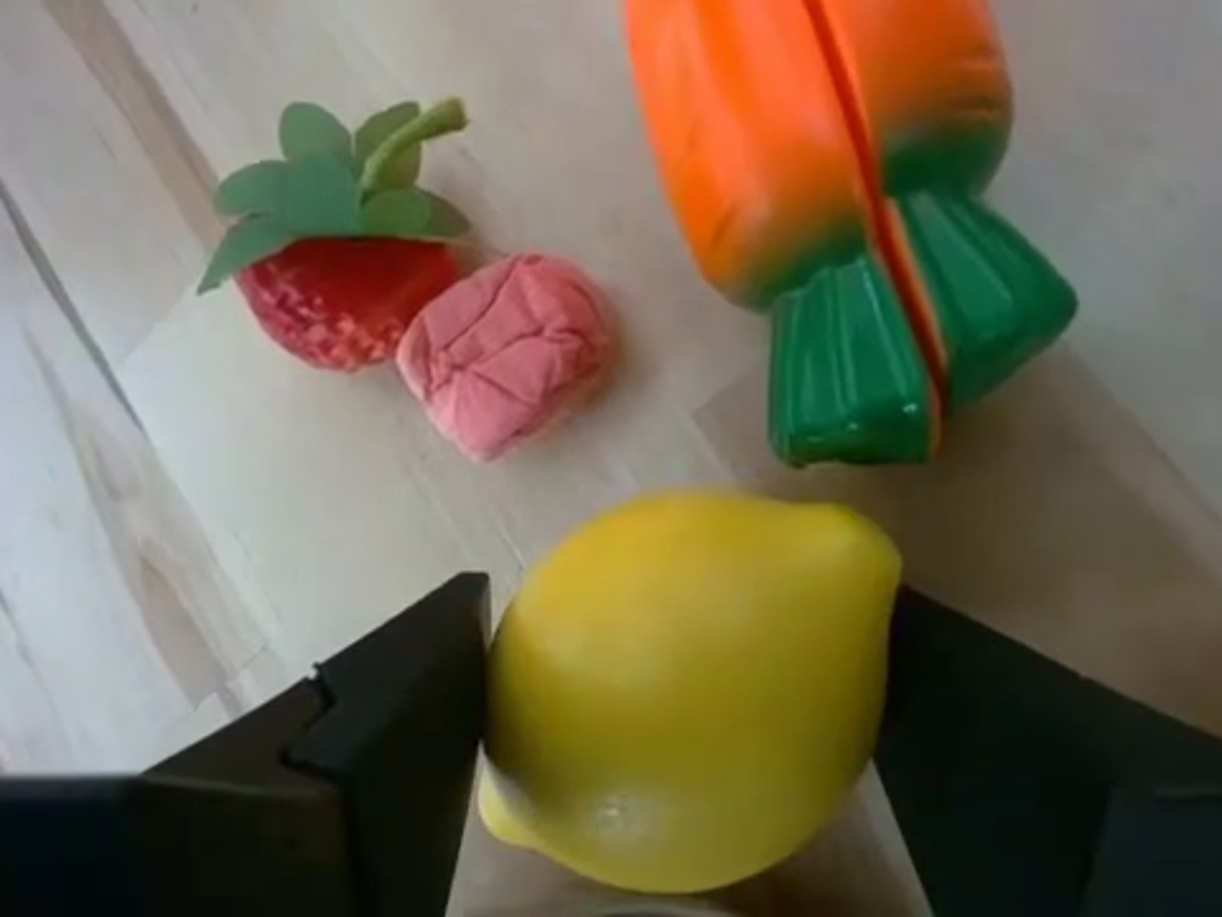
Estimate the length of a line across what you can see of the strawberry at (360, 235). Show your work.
Actual size ≈ 3.4 cm
Edges: (227, 235), (456, 235)
Size in the image = 456 - 227 = 229 px
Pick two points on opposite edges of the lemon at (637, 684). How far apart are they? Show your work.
Actual size ≈ 4.5 cm
Edges: (489, 666), (880, 715)
Size in the image = sqrt((880 - 489)^2 + (715 - 666)^2) = 394 px
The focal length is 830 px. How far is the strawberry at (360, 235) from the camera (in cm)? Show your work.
Distance from the camera = focal length * actual size / size in the image = 830 * 3.4 / 229 = 12.3 cm
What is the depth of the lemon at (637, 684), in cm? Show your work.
Distance from the camera = focal length * actual size / size in the image = 830 * 4.5 / 394 = 9.5 cm
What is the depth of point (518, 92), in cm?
15.7
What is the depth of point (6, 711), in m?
0.201
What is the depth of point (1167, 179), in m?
0.120
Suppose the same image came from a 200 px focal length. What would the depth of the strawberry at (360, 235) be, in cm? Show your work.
Distance from the camera = focal length * actual size / size in the image = 200 * 3.4 / 229 = 3.0 cm
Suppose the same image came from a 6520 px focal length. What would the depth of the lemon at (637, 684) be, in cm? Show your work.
Distance from the camera = focal length * actual size / size in the image = 6520 * 4.5 / 394 = 74.5 cm
